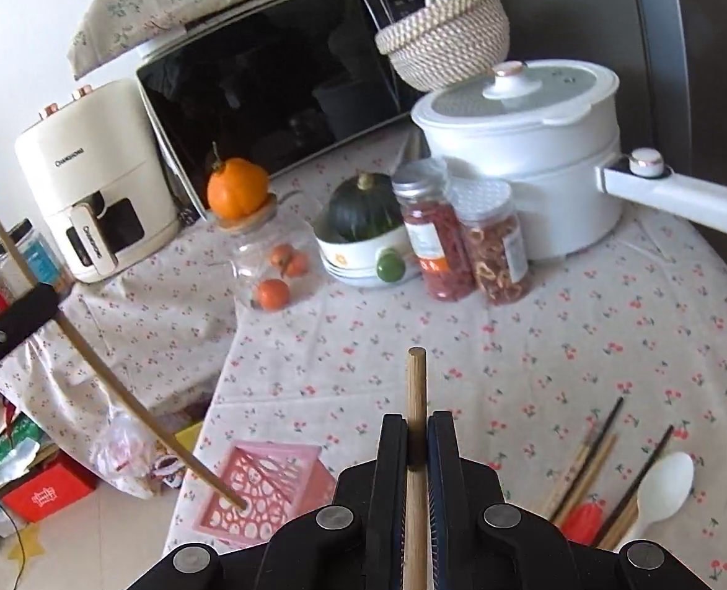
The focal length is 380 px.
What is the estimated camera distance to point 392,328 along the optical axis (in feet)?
1.65

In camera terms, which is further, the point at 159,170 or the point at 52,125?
the point at 159,170

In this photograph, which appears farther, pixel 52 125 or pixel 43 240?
pixel 43 240

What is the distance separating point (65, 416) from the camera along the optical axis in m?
0.73

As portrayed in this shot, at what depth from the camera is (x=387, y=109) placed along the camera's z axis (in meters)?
0.69

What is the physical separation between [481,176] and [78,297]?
66.3 centimetres

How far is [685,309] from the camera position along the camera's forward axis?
363mm

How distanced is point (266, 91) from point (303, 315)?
1.070 ft

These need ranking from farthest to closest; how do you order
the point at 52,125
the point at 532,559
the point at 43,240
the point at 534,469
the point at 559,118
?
the point at 43,240 > the point at 52,125 > the point at 559,118 > the point at 534,469 > the point at 532,559

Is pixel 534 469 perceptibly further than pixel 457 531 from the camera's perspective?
Yes

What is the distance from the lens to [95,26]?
0.44 meters

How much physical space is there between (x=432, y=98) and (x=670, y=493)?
0.48m

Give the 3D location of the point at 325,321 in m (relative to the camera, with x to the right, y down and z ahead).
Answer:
(-0.046, 0.032, 0.551)

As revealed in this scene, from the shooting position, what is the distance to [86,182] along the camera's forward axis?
0.61 metres

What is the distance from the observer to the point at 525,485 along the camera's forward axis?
1.012 ft

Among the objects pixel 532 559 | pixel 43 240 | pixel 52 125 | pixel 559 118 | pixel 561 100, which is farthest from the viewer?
pixel 43 240

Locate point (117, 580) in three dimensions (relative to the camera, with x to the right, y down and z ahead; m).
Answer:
(-0.512, 0.558, 0.689)

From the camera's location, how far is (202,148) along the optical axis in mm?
612

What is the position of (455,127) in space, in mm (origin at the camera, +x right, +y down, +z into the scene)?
(87, -164, 419)

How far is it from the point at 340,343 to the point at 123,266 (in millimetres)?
425

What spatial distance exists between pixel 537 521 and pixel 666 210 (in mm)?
407

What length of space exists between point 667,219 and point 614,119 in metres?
0.15

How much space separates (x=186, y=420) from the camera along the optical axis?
782 mm
